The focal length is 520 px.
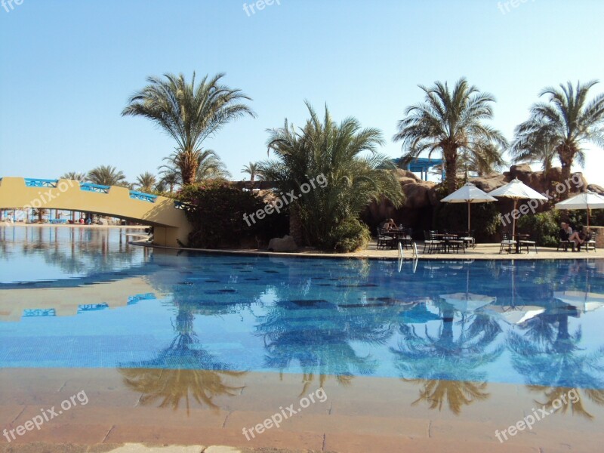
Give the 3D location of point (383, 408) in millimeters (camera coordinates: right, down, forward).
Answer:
(739, 1637, 4691)

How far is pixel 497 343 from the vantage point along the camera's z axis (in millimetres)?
7328

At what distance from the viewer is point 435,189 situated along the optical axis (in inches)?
1064

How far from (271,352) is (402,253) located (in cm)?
1364

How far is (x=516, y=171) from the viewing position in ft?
96.0

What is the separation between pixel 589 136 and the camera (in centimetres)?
2589

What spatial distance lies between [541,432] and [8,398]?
4.64 meters

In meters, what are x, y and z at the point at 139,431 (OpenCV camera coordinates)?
(-1.23, 1.55, 3.94)

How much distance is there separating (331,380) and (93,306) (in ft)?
19.6

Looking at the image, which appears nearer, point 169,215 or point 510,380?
point 510,380

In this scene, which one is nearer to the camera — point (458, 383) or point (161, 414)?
point (161, 414)

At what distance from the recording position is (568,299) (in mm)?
11086

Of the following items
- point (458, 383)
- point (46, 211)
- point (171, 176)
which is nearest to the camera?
point (458, 383)

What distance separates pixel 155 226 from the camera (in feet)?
88.8

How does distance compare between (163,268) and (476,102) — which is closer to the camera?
(163,268)

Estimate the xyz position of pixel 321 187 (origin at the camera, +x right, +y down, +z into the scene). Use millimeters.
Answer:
(785, -1585, 21203)

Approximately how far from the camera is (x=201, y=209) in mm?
23609

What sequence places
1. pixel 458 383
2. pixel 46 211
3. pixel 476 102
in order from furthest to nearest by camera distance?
1. pixel 46 211
2. pixel 476 102
3. pixel 458 383

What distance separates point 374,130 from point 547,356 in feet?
52.7

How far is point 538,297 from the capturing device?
11336 mm

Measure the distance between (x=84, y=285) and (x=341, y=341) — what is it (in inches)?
312

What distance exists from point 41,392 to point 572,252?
20910 mm

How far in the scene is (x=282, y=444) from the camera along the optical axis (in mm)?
3760
